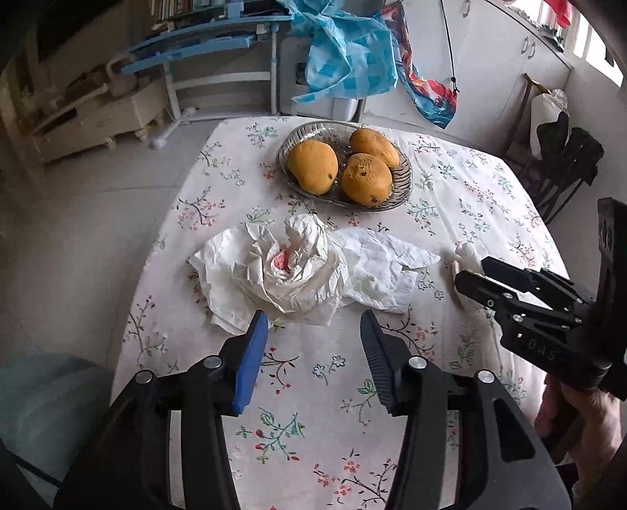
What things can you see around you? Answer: I can see a table with a floral cloth, a dish of yellow fruit, crumpled white paper, hanging cloths, white cabinets, a person's hand and black grippers.
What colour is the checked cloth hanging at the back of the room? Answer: The checked cloth is light blue and white.
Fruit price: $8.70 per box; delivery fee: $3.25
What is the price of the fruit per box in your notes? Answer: $8.70 per box.
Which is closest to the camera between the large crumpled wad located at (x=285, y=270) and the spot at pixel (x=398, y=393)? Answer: The spot at pixel (x=398, y=393)
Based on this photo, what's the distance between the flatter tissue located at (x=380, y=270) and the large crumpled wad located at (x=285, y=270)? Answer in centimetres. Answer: 7.5 cm
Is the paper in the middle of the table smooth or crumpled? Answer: Crumpled.
